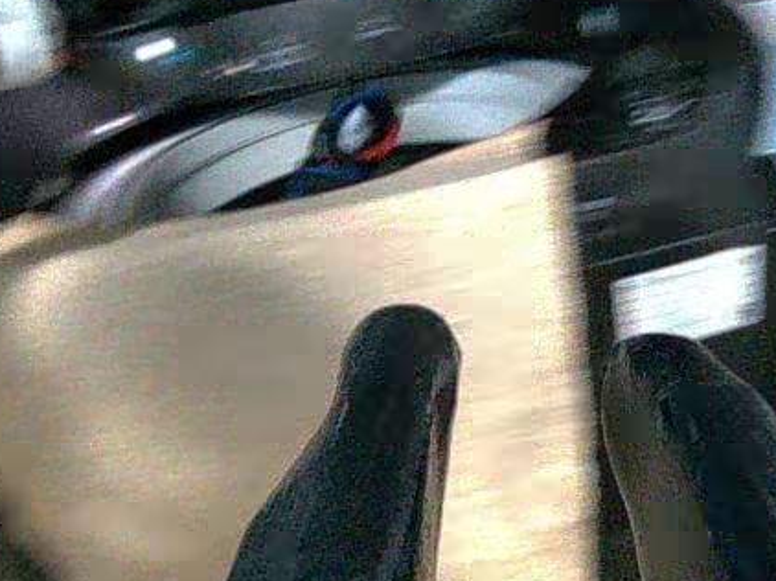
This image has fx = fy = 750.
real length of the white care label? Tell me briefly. End to end, the white care label spans about 70 millimetres.
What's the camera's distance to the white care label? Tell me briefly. The white care label sits 334 millimetres from the camera.
